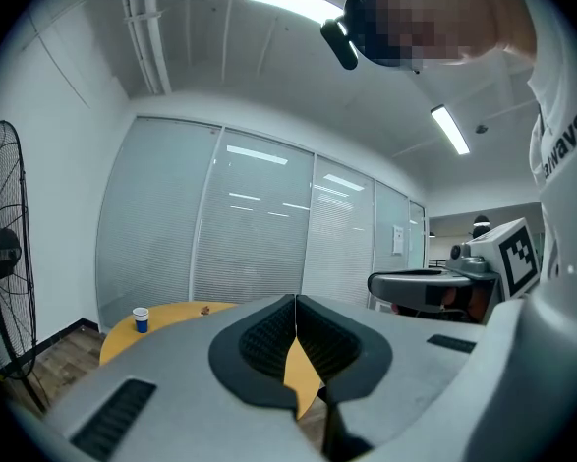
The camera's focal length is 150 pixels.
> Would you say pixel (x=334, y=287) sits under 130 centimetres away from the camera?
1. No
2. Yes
1
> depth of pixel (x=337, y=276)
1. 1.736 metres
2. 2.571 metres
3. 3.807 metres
1
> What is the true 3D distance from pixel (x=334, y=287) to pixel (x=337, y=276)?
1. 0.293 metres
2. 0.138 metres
2
